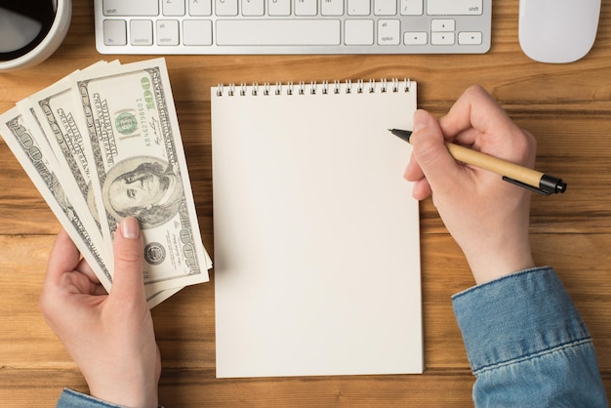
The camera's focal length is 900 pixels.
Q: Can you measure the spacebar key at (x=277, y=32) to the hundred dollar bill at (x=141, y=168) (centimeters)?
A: Roughly 13.8 cm.
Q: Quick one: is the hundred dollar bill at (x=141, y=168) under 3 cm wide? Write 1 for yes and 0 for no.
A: 0
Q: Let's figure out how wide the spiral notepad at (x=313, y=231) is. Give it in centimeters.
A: Roughly 14.5 cm.
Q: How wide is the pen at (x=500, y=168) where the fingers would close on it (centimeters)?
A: Roughly 0.9 cm.
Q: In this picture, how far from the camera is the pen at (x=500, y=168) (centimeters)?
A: Roughly 59.2 cm.
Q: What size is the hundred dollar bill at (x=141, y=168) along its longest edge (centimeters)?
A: Roughly 16.3 cm.
